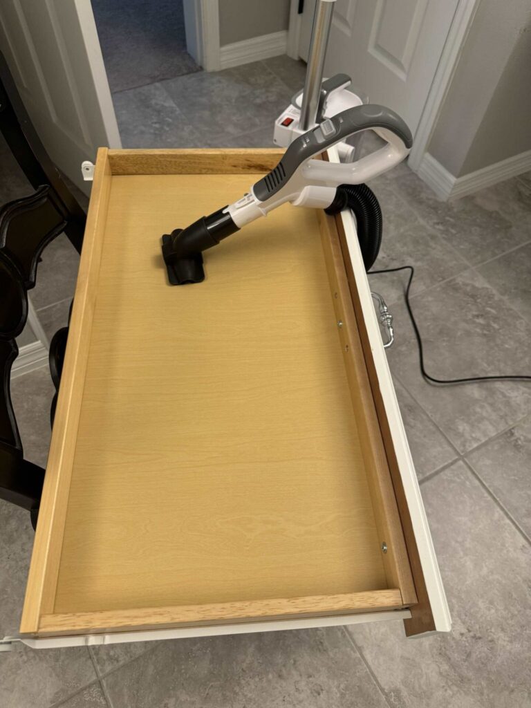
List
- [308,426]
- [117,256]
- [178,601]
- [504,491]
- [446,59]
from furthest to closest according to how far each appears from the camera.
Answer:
[446,59]
[504,491]
[117,256]
[308,426]
[178,601]

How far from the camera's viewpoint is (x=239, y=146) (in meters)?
2.18

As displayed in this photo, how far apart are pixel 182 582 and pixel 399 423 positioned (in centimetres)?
34

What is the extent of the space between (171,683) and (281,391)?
29.6 inches

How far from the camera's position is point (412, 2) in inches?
70.9

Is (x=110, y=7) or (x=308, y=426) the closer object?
(x=308, y=426)

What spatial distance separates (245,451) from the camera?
76 centimetres

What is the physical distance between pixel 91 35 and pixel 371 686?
1587 mm

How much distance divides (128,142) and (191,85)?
0.49 metres

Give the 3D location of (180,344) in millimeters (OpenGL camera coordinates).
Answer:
(-137, 15, -859)

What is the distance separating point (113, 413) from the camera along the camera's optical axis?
2.57 feet

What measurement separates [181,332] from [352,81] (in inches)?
73.1

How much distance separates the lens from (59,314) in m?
1.65

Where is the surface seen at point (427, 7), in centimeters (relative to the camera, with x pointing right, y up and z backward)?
(53, 114, -176)

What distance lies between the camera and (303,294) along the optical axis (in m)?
0.93

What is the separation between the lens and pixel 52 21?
1342mm

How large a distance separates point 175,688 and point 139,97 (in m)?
2.23

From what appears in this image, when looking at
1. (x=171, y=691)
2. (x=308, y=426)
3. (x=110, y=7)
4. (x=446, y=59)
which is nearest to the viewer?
(x=308, y=426)

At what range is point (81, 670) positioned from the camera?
3.76ft

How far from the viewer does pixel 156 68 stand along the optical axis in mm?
2486

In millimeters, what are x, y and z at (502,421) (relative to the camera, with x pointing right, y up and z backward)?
(680, -193, -1536)

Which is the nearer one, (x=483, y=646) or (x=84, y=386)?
(x=84, y=386)

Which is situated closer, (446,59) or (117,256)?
(117,256)
